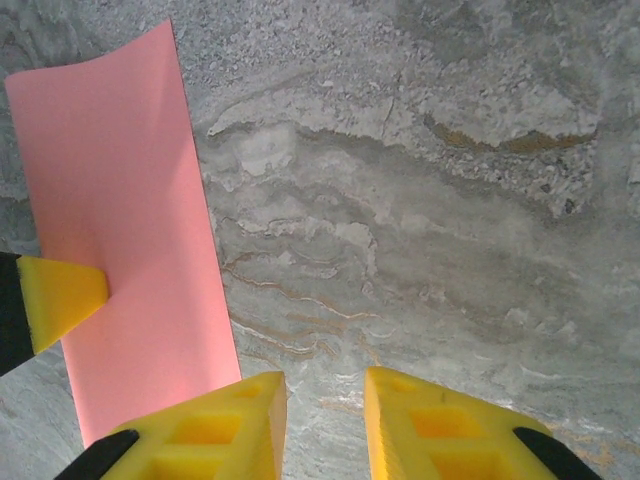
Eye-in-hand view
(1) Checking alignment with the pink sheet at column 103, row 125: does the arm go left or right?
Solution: Left.
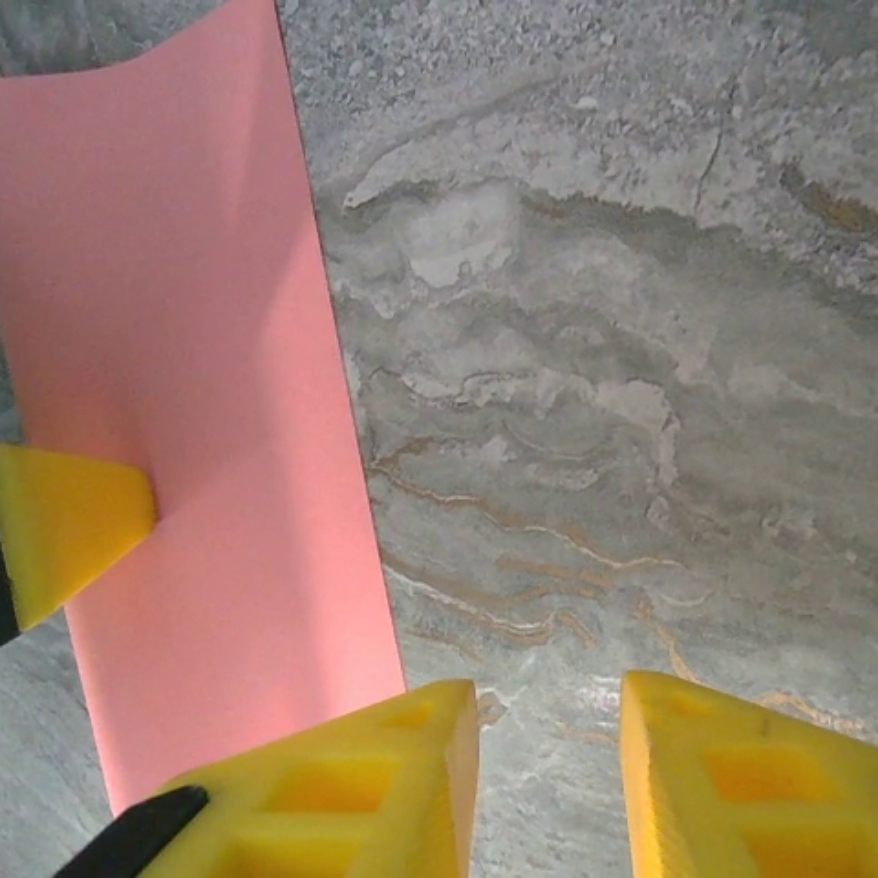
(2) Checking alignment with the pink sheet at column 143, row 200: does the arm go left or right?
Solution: Left.
